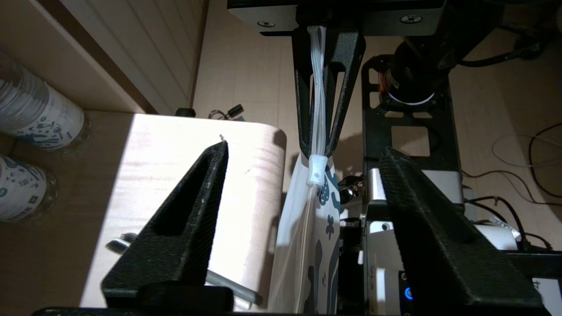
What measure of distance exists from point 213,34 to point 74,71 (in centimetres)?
116.1

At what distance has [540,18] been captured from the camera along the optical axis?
1.283m

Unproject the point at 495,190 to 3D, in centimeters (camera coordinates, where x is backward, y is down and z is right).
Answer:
(-110.7, 11.3, 82.4)

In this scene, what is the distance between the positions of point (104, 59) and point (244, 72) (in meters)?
1.031

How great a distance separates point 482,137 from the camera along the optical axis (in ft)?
3.854

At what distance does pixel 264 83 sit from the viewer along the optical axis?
1.269 metres

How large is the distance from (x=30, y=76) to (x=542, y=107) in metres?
1.652

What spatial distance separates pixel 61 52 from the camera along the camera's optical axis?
0.272 m

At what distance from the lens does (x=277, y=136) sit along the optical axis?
389mm

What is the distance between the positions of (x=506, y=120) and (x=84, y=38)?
1.461 meters

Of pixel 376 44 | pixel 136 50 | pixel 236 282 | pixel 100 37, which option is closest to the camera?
pixel 236 282

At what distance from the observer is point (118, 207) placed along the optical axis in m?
0.350

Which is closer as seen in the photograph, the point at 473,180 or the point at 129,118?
the point at 129,118

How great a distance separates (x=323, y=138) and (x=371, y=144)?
0.350 meters

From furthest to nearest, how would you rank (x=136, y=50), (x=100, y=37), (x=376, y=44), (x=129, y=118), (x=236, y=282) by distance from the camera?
(x=376, y=44) → (x=136, y=50) → (x=100, y=37) → (x=129, y=118) → (x=236, y=282)

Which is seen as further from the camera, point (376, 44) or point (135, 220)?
point (376, 44)

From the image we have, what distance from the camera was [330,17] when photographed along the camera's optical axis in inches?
5.66

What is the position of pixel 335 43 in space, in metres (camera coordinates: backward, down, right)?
(-0.148, -0.061, 0.027)

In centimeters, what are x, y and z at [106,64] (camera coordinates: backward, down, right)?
(-30.2, -10.3, -18.7)

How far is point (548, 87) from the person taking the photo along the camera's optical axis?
124.5 cm

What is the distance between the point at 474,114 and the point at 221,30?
3.879 ft

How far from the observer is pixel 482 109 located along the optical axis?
121.2 centimetres

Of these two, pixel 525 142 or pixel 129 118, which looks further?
pixel 525 142
